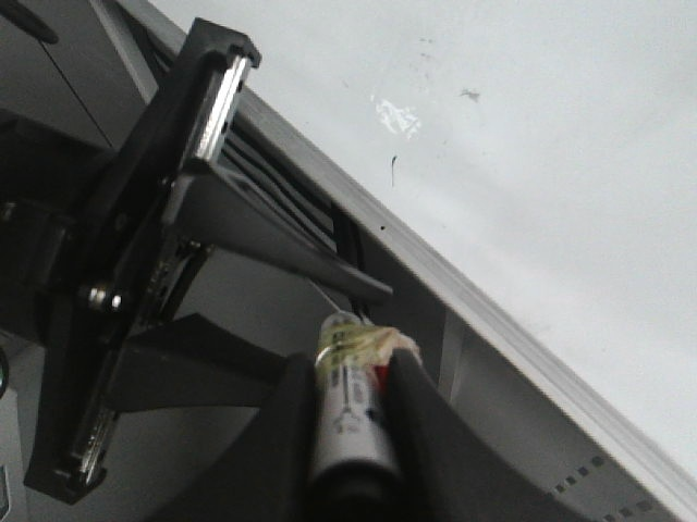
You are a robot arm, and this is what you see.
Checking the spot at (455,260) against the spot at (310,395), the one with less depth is the spot at (310,395).
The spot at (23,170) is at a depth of 0.153 m.
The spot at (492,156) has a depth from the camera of 0.281 m.
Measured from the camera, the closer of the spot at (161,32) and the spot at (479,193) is the spot at (479,193).
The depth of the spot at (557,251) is 0.263 m.
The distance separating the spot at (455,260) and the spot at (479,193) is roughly 0.039 m.
